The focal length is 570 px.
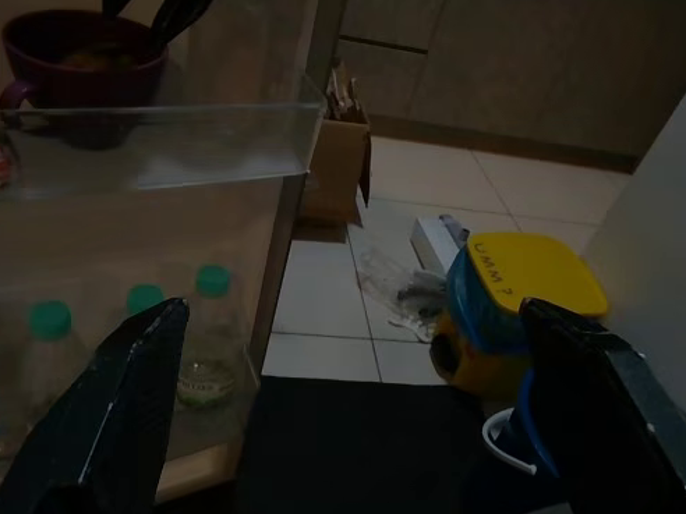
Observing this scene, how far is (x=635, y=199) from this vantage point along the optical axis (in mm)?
999

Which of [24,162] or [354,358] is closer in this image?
[24,162]

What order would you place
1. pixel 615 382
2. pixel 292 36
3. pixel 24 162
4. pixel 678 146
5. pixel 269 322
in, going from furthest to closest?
pixel 678 146 → pixel 269 322 → pixel 292 36 → pixel 24 162 → pixel 615 382

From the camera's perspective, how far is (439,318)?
1.30 metres

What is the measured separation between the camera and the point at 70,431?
70 mm

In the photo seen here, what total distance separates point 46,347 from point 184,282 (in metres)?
0.13

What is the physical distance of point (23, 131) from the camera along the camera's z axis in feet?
0.97

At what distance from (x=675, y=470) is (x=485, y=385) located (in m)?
1.12

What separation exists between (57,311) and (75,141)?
159mm

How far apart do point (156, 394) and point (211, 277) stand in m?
0.42

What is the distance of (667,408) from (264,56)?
0.39m

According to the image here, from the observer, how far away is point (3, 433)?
17.61 inches

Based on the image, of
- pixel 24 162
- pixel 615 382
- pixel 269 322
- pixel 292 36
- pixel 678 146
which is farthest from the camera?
pixel 678 146

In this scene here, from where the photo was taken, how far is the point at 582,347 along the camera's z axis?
0.294ft

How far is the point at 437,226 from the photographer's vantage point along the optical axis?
1.47 meters

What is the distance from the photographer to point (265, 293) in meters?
0.59

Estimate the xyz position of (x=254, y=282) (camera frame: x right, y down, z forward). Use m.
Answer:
(-0.088, 0.024, 0.561)

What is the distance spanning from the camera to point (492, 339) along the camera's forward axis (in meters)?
1.05

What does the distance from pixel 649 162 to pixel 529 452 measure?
20.78 inches

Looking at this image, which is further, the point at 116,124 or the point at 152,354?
the point at 116,124

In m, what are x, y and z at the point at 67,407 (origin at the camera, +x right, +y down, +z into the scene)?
(-0.037, 0.020, 0.074)

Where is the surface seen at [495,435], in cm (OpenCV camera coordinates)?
(23.9, 28.0, 90.8)
